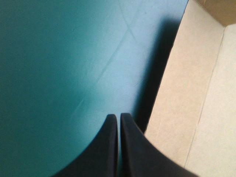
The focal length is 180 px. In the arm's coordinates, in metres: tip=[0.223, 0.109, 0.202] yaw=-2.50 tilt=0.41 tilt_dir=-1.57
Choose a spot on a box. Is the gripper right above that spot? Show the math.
Box: pixel (184, 92)
Spot straight below the gripper: (93, 99)
Gap right in the image ≈ 0.136 m
Gap up in the image ≈ 0.003 m
Image right, in the arm's axes = (cos(yaw), sin(yaw)) = (cos(-2.50), sin(-2.50)) = (-0.801, -0.598)
Image up, in the arm's axes = (-sin(yaw), cos(yaw)) = (0.598, -0.801)
Move = gap right × image right + gap up × image up = 0.136 × (-0.801, -0.598) + 0.003 × (0.598, -0.801) = (-0.107, -0.084) m
Goal = tip + move = (0.223, 0.109) + (-0.107, -0.084) = (0.116, 0.025) m
Length of the move = √((-0.107)² + (-0.084)²) = 0.136 m
Lined up (within 0.02 m)? 0.136 ≥ 0.02, so no
